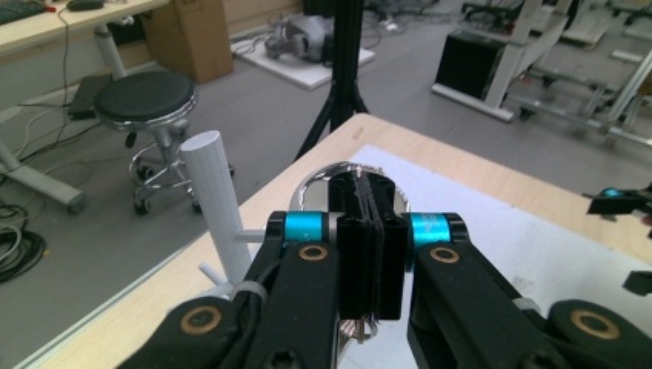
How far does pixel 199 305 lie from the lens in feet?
0.195

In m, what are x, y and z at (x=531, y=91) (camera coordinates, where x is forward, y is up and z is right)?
(2.096, 0.589, 1.297)

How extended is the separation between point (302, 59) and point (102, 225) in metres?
1.588

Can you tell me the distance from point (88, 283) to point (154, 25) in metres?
1.661

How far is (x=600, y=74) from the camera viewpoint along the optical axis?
226.1cm

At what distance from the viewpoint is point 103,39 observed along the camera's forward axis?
1498 millimetres

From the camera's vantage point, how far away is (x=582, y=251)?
1.435 feet

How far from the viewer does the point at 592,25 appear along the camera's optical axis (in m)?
2.758

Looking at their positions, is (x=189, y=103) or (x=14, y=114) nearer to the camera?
(x=189, y=103)

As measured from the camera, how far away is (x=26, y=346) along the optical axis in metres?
0.951

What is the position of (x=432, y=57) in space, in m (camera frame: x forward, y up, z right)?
(2.448, 0.934, 0.785)

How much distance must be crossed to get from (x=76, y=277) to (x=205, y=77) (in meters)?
1.399

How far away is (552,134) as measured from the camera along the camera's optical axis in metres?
1.775

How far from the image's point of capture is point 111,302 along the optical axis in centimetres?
104.2

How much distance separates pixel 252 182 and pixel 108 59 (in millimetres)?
916

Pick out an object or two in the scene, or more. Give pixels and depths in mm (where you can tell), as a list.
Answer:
- thin chain (357,329)
- post (216,202): 180 mm

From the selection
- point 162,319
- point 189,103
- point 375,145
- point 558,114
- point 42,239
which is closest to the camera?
point 162,319

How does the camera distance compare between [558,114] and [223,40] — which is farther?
[223,40]
